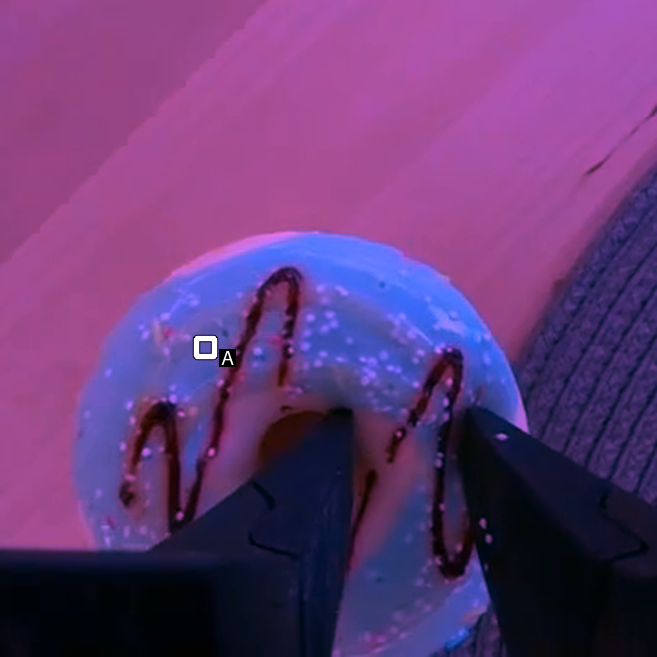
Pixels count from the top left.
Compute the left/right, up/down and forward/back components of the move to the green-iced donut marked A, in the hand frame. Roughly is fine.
3 centimeters left, 2 centimeters up, 1 centimeter back
